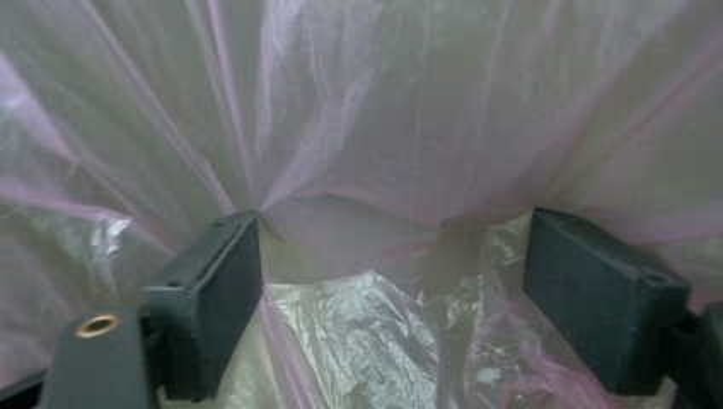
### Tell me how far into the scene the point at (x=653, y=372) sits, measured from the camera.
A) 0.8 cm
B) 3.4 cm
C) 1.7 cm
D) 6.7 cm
D) 6.7 cm

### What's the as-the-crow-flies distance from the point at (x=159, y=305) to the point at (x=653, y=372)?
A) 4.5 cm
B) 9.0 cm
B) 9.0 cm

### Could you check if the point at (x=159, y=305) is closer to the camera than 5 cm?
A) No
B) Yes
A) No

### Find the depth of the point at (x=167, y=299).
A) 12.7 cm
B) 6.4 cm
B) 6.4 cm

